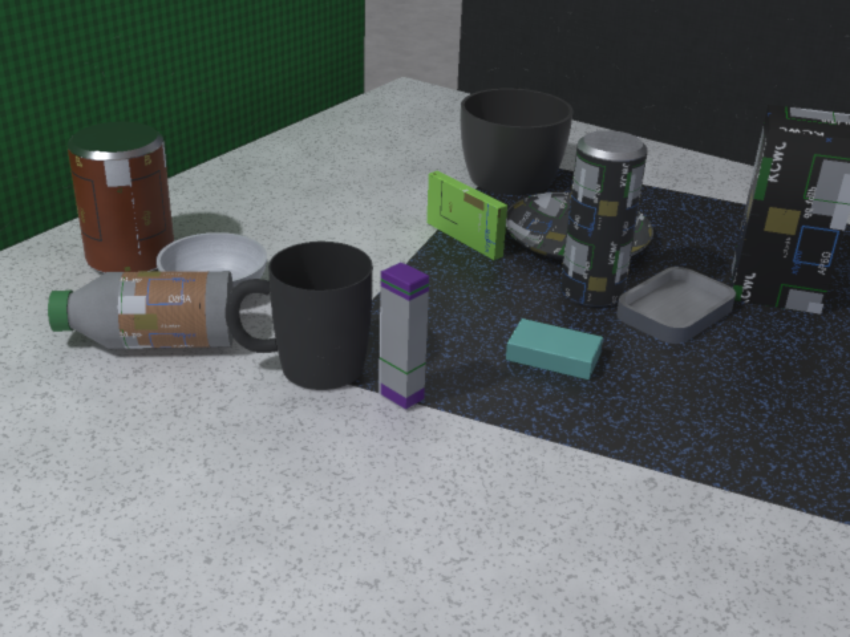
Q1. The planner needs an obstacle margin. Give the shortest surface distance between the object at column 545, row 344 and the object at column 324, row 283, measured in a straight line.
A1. 0.10 meters.

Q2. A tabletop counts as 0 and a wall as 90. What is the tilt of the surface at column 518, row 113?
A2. 85 deg.

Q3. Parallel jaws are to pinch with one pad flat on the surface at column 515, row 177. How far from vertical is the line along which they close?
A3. 75 deg.

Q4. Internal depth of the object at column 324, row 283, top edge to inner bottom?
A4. 0.08 meters.

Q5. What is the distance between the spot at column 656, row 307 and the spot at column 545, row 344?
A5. 0.13 meters.

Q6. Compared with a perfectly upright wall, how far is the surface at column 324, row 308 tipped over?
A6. 1 deg.

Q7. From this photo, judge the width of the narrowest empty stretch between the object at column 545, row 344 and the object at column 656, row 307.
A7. 0.05 meters.

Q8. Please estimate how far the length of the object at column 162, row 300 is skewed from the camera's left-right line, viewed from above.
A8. 5 deg.

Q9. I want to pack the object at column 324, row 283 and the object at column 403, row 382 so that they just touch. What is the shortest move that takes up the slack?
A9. 0.02 meters.

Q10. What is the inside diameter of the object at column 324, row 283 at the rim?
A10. 0.07 meters.

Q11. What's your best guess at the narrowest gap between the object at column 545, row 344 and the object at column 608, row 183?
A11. 0.06 meters.

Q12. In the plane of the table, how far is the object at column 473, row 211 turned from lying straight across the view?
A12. 50 deg.

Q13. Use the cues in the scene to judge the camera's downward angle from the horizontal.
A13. 32 deg.

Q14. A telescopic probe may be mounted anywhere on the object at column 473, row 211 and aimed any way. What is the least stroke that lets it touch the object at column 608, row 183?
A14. 0.06 meters.

